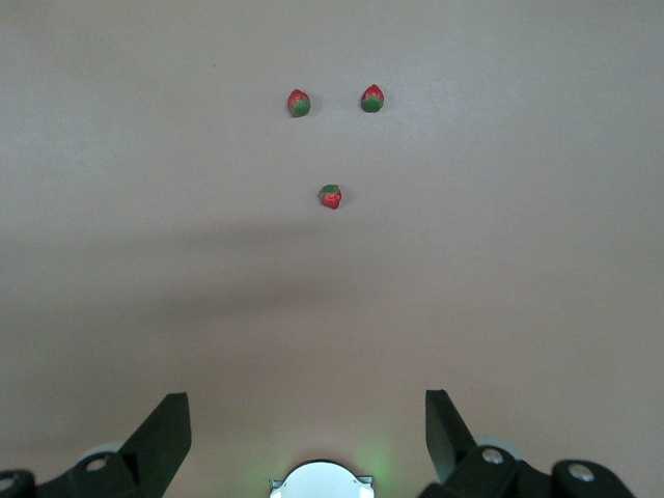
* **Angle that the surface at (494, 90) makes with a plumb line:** 90°
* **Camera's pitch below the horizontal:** 76°
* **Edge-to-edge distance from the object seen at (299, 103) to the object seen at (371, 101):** 7 centimeters
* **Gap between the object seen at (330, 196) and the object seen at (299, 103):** 11 centimeters
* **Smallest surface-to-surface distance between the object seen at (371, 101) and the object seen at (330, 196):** 11 centimeters
